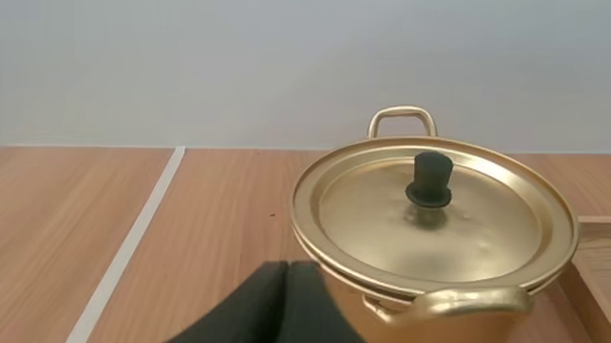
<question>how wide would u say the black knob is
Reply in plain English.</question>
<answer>In reality, the black knob is 2.1 centimeters wide.</answer>
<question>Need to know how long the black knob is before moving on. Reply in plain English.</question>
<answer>The object referred to as the black knob is roughly 3.4 centimeters long.</answer>
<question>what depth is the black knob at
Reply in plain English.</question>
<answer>From the lens, the black knob is about 27.8 centimeters away.</answer>
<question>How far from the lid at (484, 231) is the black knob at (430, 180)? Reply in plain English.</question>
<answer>From the black knob to the lid it is 4.2 centimeters.</answer>
